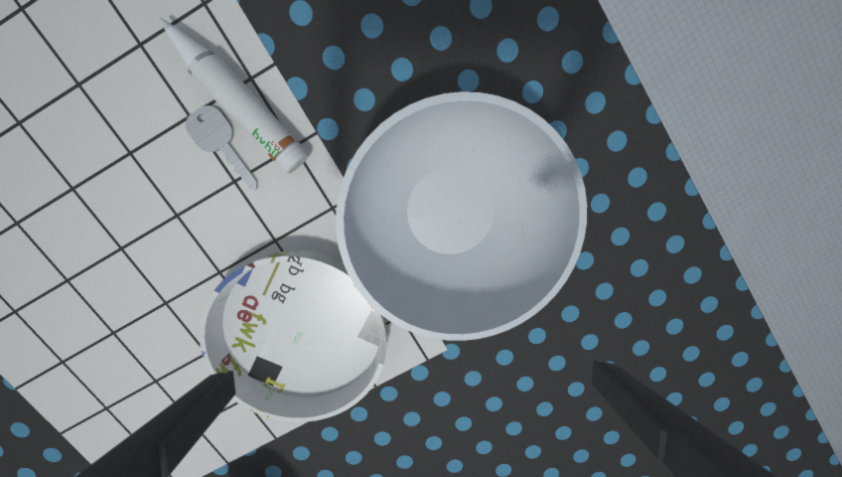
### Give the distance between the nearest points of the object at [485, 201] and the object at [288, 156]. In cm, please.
3.3

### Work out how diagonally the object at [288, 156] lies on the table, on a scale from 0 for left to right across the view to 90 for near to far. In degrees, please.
49

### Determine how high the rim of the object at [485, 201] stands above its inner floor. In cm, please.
4.3

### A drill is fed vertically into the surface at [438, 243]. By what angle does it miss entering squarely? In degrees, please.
0

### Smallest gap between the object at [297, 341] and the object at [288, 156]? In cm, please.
4.4

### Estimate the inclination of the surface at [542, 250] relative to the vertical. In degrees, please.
27

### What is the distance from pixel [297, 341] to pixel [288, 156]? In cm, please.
11.5

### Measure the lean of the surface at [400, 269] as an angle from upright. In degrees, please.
48

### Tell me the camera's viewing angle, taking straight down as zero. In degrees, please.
14

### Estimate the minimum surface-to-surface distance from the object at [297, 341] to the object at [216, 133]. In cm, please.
3.7

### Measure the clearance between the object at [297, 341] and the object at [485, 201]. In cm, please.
1.2

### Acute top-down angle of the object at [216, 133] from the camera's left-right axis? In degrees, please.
58

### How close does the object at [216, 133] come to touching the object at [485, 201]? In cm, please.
6.1

